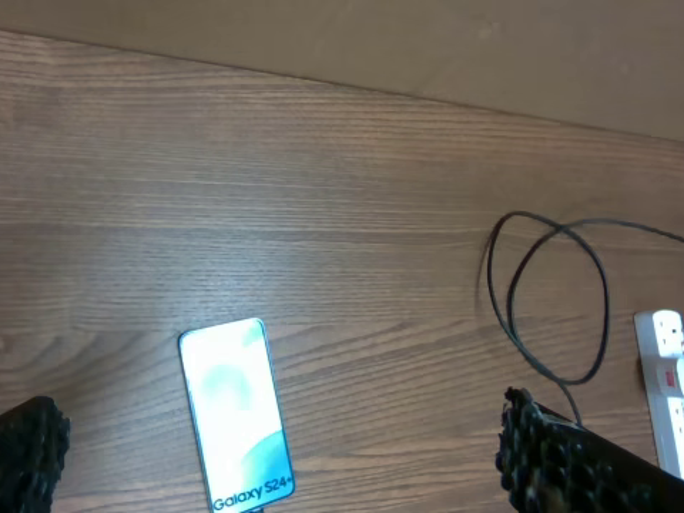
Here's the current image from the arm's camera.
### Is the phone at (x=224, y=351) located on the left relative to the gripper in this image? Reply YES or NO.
YES

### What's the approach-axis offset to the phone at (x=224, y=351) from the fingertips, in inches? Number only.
10.0

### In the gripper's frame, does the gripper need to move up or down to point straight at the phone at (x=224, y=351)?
down

